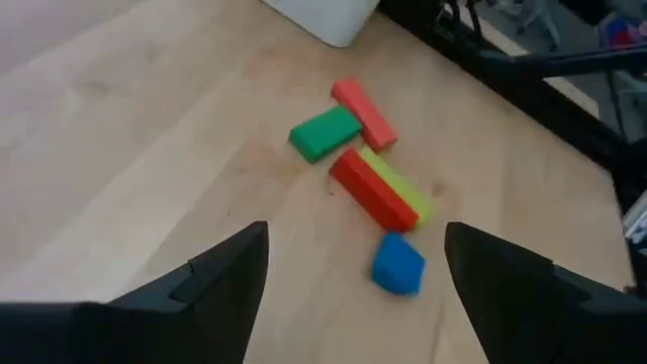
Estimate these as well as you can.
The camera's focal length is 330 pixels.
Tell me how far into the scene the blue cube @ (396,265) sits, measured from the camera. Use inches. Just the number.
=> 9.0
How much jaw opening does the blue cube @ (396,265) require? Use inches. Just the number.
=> 1.5
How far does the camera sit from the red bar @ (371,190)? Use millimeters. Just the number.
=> 248
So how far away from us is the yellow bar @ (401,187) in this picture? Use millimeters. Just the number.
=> 265
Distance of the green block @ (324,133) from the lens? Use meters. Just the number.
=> 0.266
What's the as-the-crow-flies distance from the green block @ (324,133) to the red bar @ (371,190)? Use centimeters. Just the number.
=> 6.1
